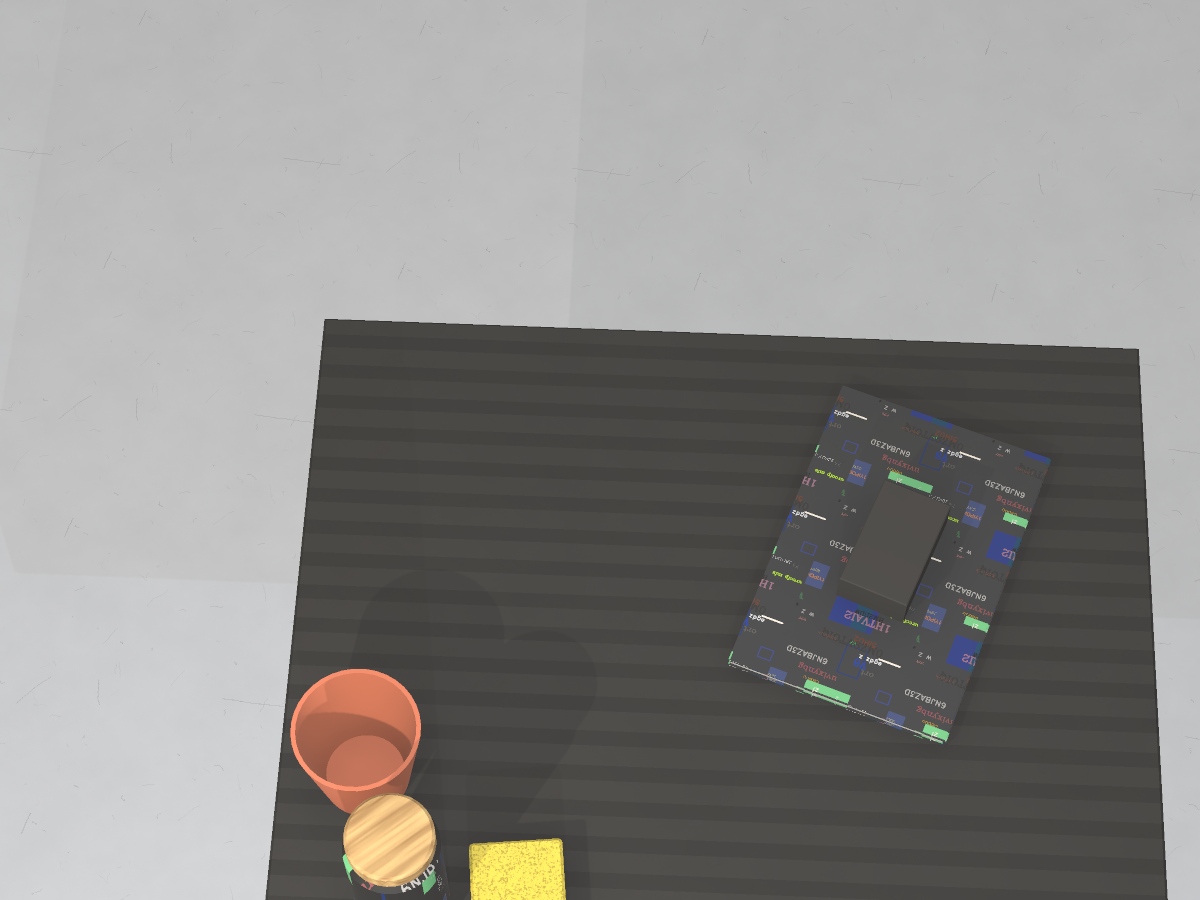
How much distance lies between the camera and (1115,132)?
9.361 feet

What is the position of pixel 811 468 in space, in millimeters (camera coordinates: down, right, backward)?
(13, 149, -1905)

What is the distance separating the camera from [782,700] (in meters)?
1.837

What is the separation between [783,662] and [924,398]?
0.234m

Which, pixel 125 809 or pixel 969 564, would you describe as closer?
pixel 969 564

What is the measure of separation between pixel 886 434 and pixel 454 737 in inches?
14.80

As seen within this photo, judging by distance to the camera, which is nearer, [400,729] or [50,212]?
[400,729]

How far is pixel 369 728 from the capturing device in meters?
1.814

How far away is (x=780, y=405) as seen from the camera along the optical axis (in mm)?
1938

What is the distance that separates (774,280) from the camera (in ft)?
9.098

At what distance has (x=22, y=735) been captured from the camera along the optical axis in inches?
100.48

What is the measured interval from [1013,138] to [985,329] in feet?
0.770

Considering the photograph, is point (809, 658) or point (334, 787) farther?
point (809, 658)

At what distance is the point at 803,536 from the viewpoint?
1.881m

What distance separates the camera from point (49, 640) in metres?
2.596

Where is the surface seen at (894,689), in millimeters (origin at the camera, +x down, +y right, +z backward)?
(162, 199, -1830)

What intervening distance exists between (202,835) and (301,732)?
2.607 ft
